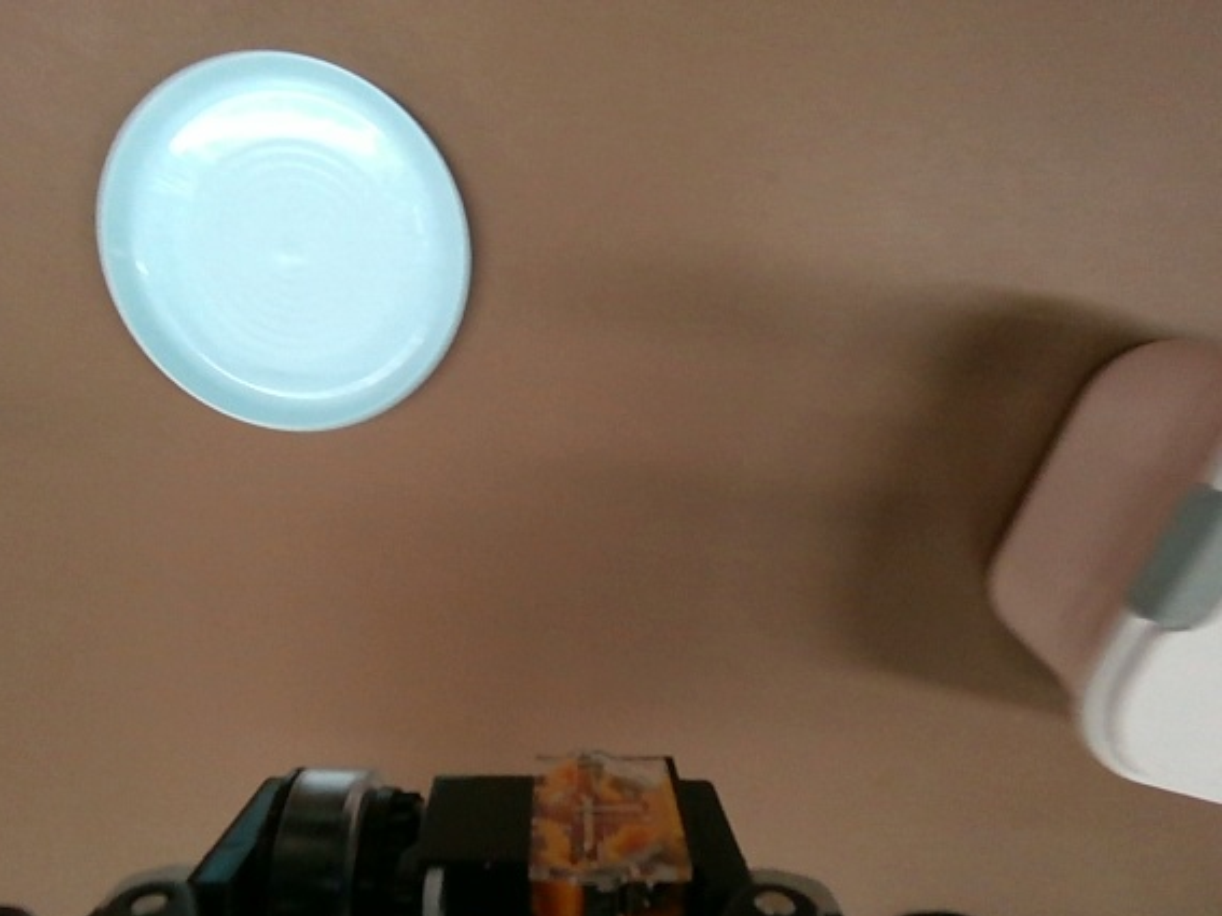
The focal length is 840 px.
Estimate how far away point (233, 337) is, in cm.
45.2
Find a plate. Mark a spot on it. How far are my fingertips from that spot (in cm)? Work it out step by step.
Where the fingertips would meet: at (486, 842), depth ≈ 16.4 cm
Plate: at (285, 236), depth ≈ 43.5 cm
Forward = object depth - fingertip depth = 43.5 - 16.4 = 27.1 cm
Right of the fingertips ≈ -12.2 cm
Down from the fingertips ≈ -21.4 cm
Total distance = sqrt(forward^2 + right^2 + down^2) = sqrt(27.1^2 + (-12.2)^2 + (-21.4)^2) = 36.6 cm
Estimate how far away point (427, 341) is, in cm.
45.3
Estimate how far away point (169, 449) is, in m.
0.477
